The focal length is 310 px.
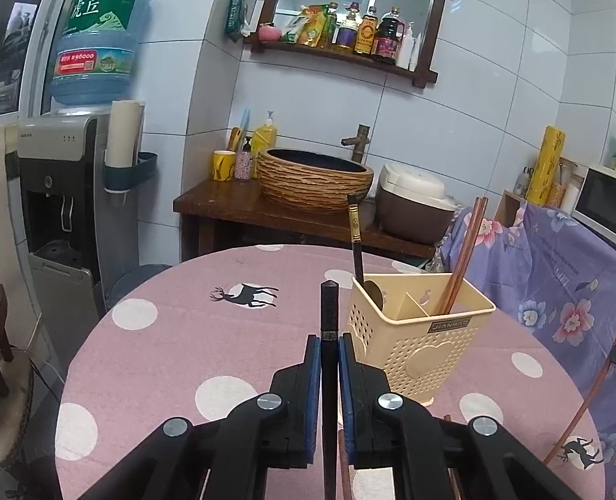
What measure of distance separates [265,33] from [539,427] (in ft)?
4.397

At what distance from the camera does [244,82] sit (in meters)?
1.092

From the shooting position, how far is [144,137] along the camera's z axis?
2.652 ft

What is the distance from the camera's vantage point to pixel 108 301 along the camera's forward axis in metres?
0.777

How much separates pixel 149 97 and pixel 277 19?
636mm

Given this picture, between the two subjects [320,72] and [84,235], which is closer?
[84,235]

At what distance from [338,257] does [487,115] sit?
1039mm

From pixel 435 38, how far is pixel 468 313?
1215mm

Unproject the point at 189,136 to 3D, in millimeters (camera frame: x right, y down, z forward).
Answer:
(-365, -349, 839)

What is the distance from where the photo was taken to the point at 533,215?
973 mm

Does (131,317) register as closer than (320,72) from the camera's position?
Yes

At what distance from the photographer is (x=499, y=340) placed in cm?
46.6

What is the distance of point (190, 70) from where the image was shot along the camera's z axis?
72.6cm

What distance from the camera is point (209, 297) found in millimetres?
449

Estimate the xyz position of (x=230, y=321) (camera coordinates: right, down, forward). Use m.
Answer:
(-0.110, 0.100, 0.410)

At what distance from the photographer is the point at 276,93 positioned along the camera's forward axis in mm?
1110

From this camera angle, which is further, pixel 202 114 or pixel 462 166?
pixel 462 166
